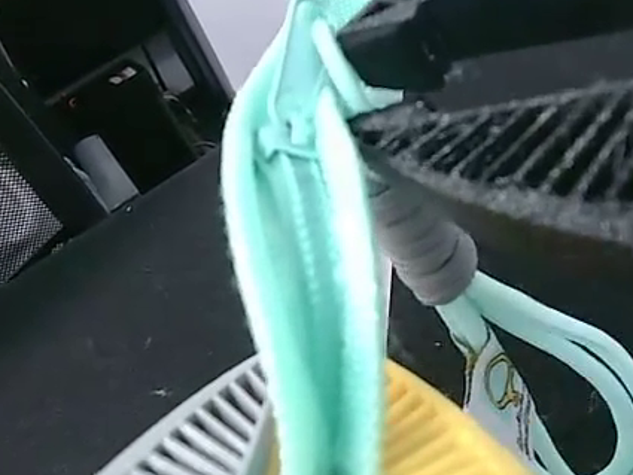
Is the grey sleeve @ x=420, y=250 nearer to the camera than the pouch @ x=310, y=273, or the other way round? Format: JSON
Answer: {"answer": "pouch"}
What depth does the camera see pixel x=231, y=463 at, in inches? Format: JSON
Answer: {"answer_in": 3.5}
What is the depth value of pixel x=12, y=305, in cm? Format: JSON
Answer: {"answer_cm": 43.8}
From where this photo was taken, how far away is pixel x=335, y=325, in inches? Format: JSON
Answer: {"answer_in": 3.6}
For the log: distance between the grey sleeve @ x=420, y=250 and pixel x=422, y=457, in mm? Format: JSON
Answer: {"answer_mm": 48}
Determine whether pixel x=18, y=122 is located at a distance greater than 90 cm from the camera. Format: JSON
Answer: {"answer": false}
